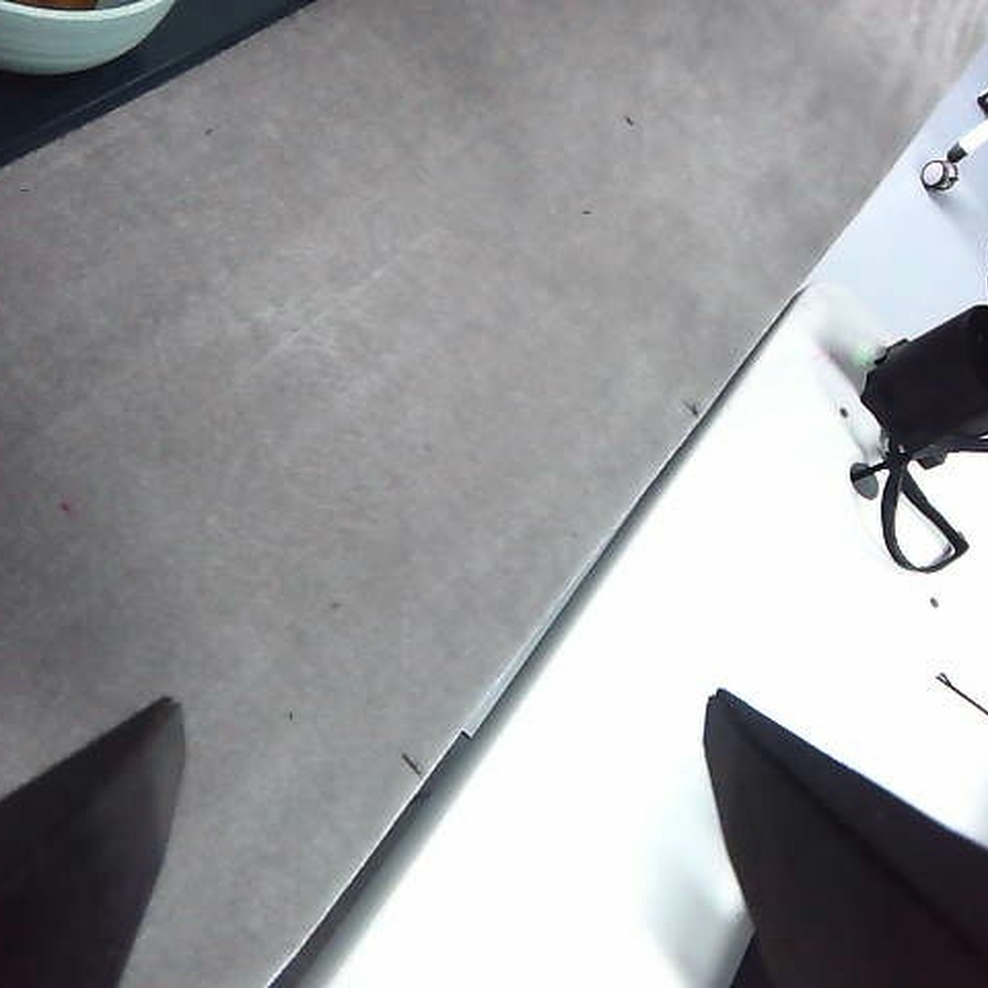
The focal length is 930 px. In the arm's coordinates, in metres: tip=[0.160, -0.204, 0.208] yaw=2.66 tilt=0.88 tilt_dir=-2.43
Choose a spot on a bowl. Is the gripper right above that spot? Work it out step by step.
Bowl: pixel (9, 36)
Spot straight below the gripper: (192, 840)
Offset right in the image ≈ -0.092 m
Offset up in the image ≈ 0.226 m
Image right, in the arm's axes = (cos(yaw), sin(yaw)) = (cos(2.66), sin(2.66)) = (-0.886, 0.463)
Image up, in the arm's axes = (-sin(yaw), cos(yaw)) = (-0.463, -0.886)
Move = offset right · image right + offset up · image up = -0.092 · (-0.886, 0.463) + 0.226 · (-0.463, -0.886) = (-0.023, -0.243) m
New position = tip + move = (0.160, -0.204) + (-0.023, -0.243) = (0.137, -0.447) m
Distance to move = √((-0.023)² + (-0.243)²) = 0.244 m
Lined up (within 0.02 m)? 0.244 ≥ 0.02, so no
